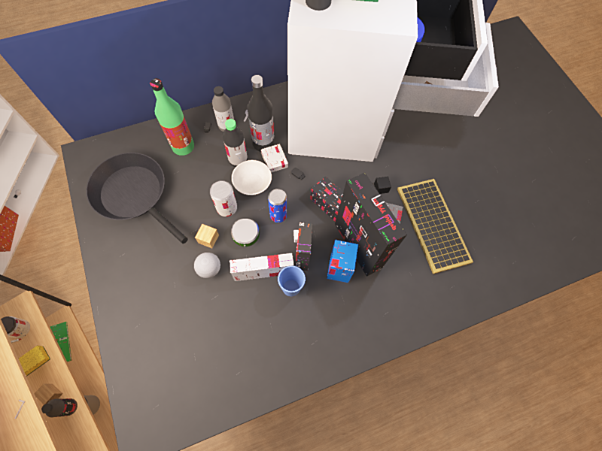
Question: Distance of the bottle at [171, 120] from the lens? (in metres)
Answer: about 1.18 meters

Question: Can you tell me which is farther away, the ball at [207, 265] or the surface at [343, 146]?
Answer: the surface at [343, 146]

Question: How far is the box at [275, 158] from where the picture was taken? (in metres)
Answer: about 1.32 meters

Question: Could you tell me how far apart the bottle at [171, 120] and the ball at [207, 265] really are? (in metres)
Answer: about 0.44 meters

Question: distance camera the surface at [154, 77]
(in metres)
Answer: about 1.42 meters

